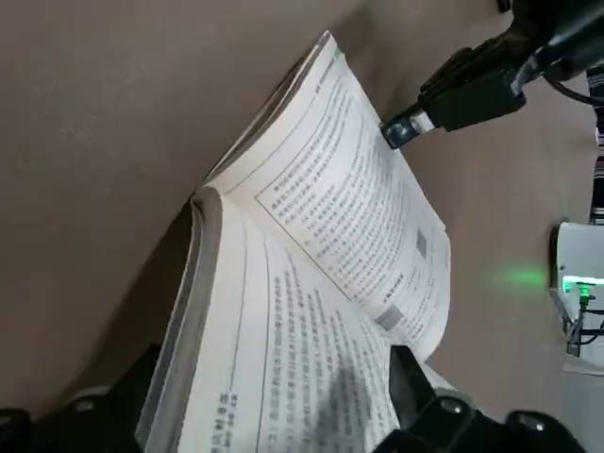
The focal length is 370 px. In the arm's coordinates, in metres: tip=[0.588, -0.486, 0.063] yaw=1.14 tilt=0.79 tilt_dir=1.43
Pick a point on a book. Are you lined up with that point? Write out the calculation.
Book: pixel (317, 268)
Spot straight below the gripper: (284, 350)
Error right in the image: about 0.059 m
Error up in the image: about 0.033 m
Image right, in the arm's axes = (cos(yaw), sin(yaw)) = (cos(1.14), sin(1.14)) = (0.418, 0.909)
Image up, in the arm's axes = (-sin(yaw), cos(yaw)) = (-0.909, 0.418)
Move = error right * image right + error up * image up = 0.059 * (0.418, 0.909) + 0.033 * (-0.909, 0.418) = (-0.005, 0.067) m
Goal = tip + move = (0.588, -0.486) + (-0.005, 0.067) = (0.583, -0.419) m
Length of the move = sqrt((-0.005)^2 + 0.067^2) = 0.067 m
Lined up (within 0.02 m)? 0.067 >= 0.02, so no
